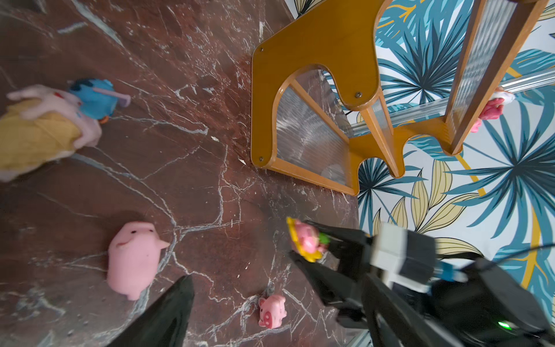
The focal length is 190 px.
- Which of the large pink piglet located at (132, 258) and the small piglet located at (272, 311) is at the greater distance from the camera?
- The small piglet
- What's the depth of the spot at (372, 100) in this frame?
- Approximately 20.1 cm
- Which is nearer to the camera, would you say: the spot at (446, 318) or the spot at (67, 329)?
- The spot at (67, 329)
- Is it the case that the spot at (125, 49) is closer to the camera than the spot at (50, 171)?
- Nope
